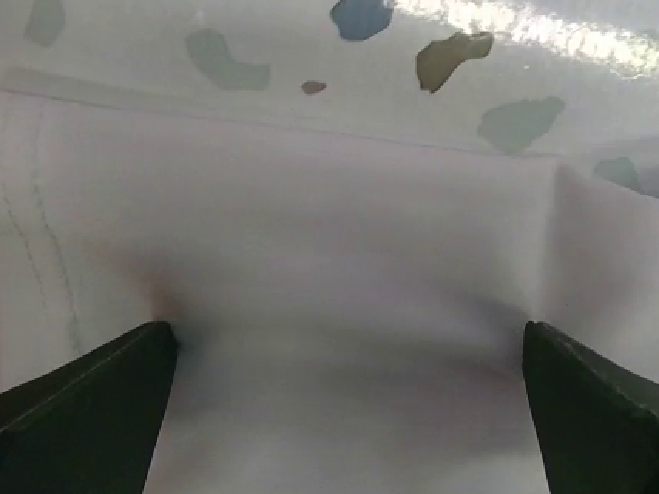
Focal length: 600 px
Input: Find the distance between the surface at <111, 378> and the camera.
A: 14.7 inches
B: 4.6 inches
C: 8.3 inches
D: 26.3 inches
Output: B
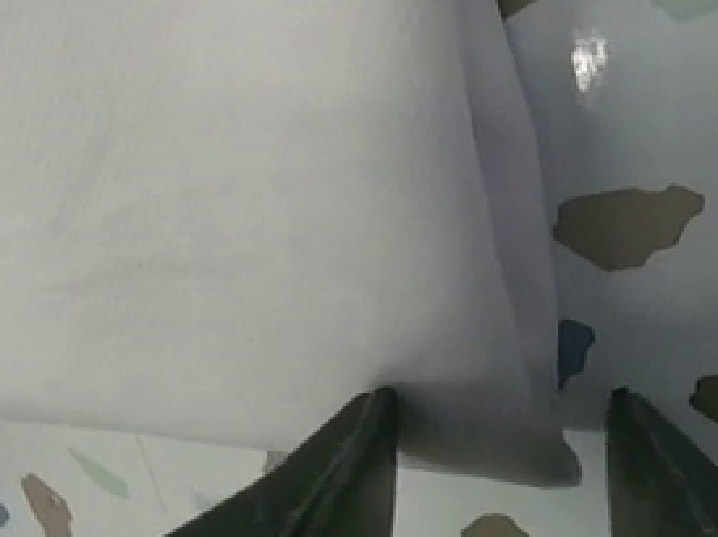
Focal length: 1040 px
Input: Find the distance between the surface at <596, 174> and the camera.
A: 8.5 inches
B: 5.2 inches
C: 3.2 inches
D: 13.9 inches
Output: B
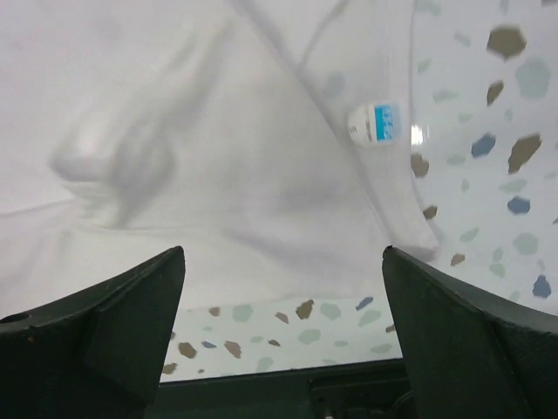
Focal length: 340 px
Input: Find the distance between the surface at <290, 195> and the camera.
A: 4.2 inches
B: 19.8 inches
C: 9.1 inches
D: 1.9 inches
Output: C
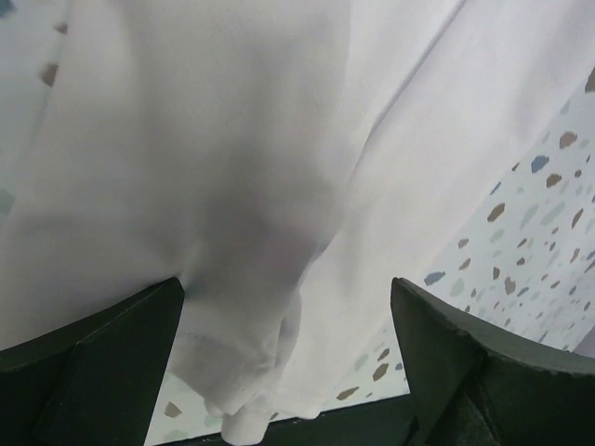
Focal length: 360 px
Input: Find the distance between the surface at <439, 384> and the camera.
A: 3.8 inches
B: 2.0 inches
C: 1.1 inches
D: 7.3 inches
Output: A
